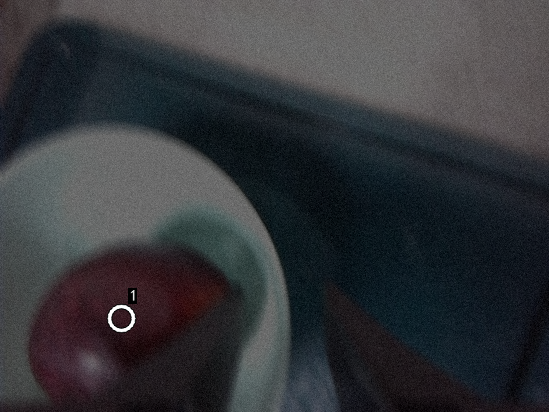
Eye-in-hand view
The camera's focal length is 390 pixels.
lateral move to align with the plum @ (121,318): 4.5 centimeters left
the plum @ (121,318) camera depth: 10.7 centimeters
